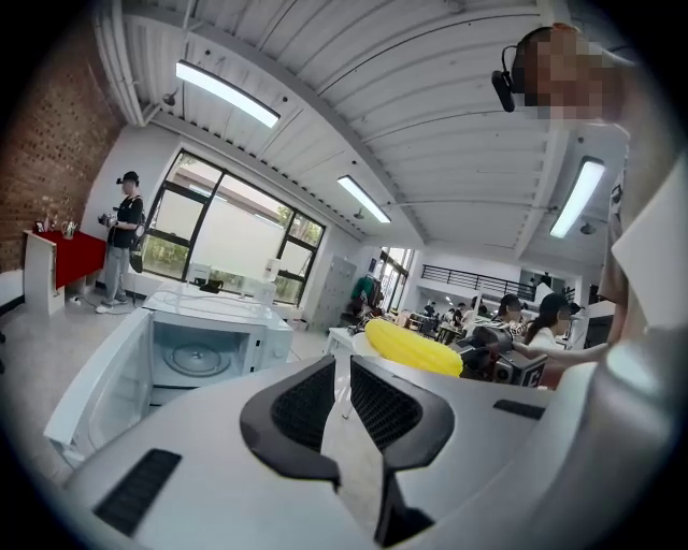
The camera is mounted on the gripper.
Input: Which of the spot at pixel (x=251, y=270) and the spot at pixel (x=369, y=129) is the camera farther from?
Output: The spot at pixel (x=251, y=270).
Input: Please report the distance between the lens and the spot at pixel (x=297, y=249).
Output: About 12.7 feet.
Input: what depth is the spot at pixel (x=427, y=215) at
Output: About 8.8 feet.
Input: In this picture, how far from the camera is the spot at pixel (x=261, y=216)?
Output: About 10.2 feet.
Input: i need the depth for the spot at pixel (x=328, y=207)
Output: About 12.1 feet.
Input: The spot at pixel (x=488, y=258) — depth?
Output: About 8.9 feet.
